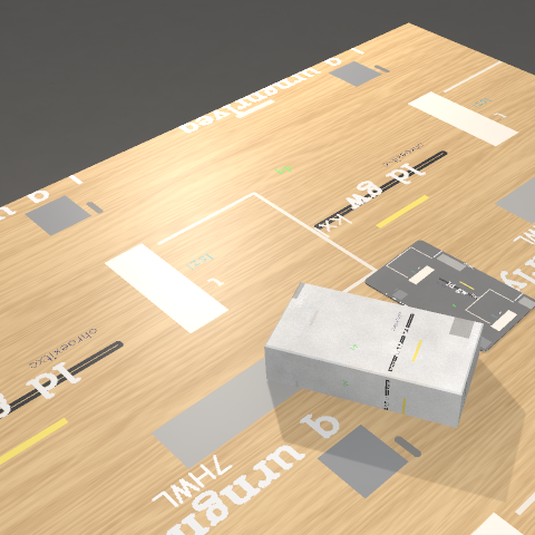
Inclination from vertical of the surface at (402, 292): 90 degrees
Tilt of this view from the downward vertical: 50 degrees
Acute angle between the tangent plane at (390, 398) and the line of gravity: 0 degrees
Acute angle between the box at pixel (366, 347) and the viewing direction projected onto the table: 66 degrees
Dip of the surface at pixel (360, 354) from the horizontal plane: 0 degrees
